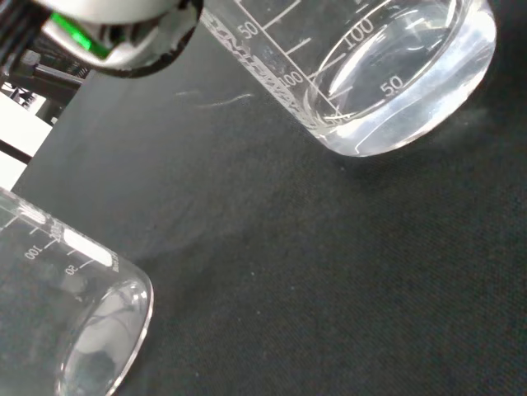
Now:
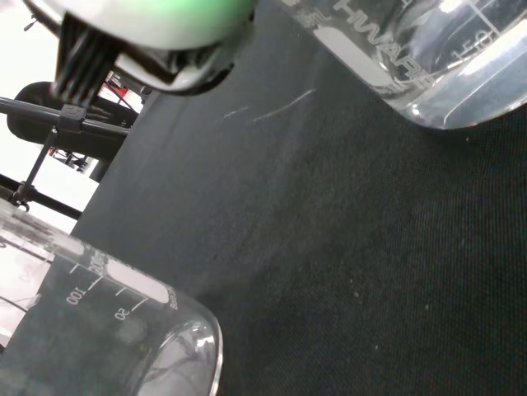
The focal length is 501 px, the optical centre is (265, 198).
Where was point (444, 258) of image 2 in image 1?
[311, 255]
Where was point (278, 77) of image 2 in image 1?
[226, 70]
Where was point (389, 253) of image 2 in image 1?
[279, 246]
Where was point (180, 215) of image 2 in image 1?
[128, 183]
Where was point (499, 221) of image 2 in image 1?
[347, 235]
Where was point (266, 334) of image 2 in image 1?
[186, 296]
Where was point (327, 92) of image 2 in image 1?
[262, 99]
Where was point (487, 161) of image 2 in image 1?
[351, 189]
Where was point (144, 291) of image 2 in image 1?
[91, 255]
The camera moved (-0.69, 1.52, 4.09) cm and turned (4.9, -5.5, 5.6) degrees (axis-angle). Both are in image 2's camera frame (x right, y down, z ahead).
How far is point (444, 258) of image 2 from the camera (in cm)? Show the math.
Same point in image 1: (311, 255)
Lens distortion: small
Corrected for the turn = (311, 255) rotated by (-4.9, 5.5, -5.6) degrees = (369, 293)
Shift in x = 369 − 444 = -75 px
Pixels from centre = 369 − 265 = 104 px
Depth = (focal length × move right − pixels from centre × move ahead) / shift = (501 × (-0.69) − 104 × 4.09) / (-75) = (-345.69 − 425.36) / (-75) = -771.05 / (-75) = 10.3 cm
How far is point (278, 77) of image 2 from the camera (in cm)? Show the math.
Same point in image 1: (226, 70)
Lens distortion: small
Corrected for the turn = (226, 70) rotated by (-4.9, 5.5, -5.6) degrees = (264, 117)
Shift in y = 117 − 77 = 40 px
Pixels from centre = 117 − 198 = -81 px
Depth = (focal length × move down − pixels from centre × move ahead) / shift = (501 × 1.52 − (-81) × 4.09) / 40 = (761.52 − (-331.29)) / 40 = 1092.81 / 40 = 27.3 cm
